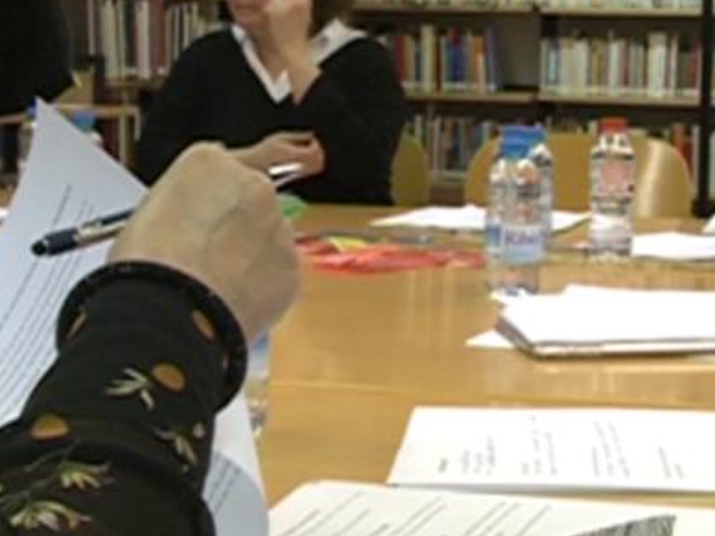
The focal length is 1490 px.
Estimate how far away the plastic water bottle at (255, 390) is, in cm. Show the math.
Endpoints: (264, 334), (257, 434)
True span ≈ 7.9 cm
Apparent span = √((264 − 257)² + (434 − 334)²) = 100 px
Distance = focal length × true span / apparent span = 1490 × 7.9 / 100 = 117.7 cm
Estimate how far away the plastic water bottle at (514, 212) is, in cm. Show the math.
Endpoints: (521, 125), (514, 296)
True span ≈ 24.5 cm
Apparent span = √((521 − 514)² + (296 − 125)²) = 171 px
Distance = focal length × true span / apparent span = 1490 × 24.5 / 171 = 213.5 cm
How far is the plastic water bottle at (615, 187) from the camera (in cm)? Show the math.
Endpoints: (613, 117), (612, 256)
True span ≈ 23.2 cm
Apparent span = √((613 − 612)² + (256 − 117)²) = 139 px
Distance = focal length × true span / apparent span = 1490 × 23.2 / 139 = 248.7 cm
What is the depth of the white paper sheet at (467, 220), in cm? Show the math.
Endpoints: (375, 220), (588, 217)
True span ≈ 35.6 cm
Apparent span = √((588 − 375)² + (220 − 217)²) = 213 px
Distance = focal length × true span / apparent span = 1490 × 35.6 / 213 = 249.0 cm
